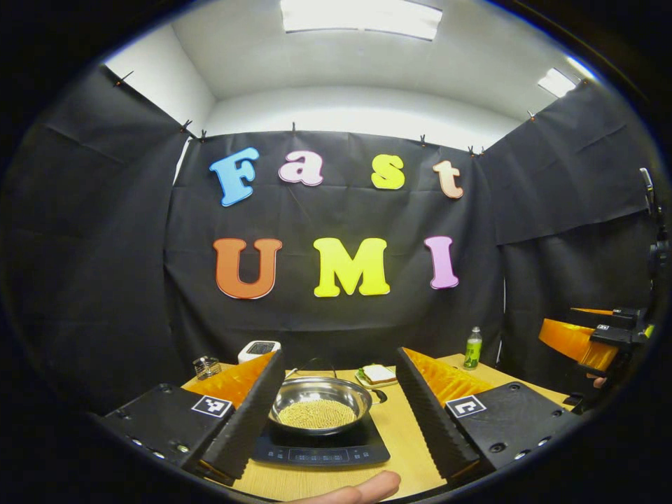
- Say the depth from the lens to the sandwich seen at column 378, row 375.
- 66.5 centimetres
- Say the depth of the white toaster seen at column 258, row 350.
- 63.3 centimetres
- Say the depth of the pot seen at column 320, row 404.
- 44.2 centimetres
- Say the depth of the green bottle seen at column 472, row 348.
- 62.6 centimetres
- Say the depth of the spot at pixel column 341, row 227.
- 103.5 centimetres
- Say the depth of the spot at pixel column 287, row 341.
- 86.7 centimetres
